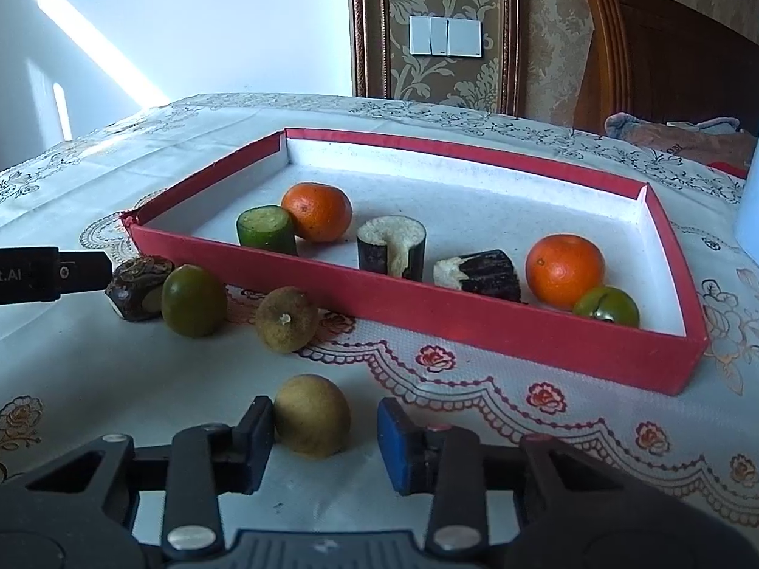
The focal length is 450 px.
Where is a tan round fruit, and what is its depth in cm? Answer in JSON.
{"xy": [312, 414], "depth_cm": 13.1}
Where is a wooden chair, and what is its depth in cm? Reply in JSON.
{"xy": [666, 77], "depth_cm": 89.8}
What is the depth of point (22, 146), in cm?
89.3
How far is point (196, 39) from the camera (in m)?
0.850
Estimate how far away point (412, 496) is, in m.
0.142
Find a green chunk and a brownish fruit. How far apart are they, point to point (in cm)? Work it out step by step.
Green chunk: at (267, 229), depth ≈ 24.6 cm
Brownish fruit: at (287, 318), depth ≈ 19.4 cm
Gap across the image ≈ 4.9 cm
Depth gap = 24.6 - 19.4 = 5.2 cm
Straight-line distance = √(gap across the image² + depth gap²) = √(4.9² + 5.2²) = 7.1 cm
